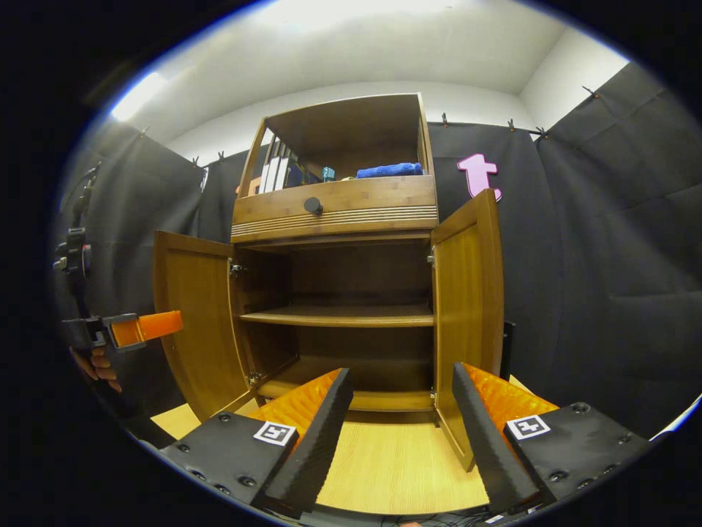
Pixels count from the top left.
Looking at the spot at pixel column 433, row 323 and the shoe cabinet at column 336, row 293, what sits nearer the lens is the spot at pixel column 433, row 323.
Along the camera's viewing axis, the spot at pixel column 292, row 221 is 59.1 cm out.
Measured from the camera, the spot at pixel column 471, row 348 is 27.2 cm away.
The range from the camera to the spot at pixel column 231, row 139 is 140.1 cm.
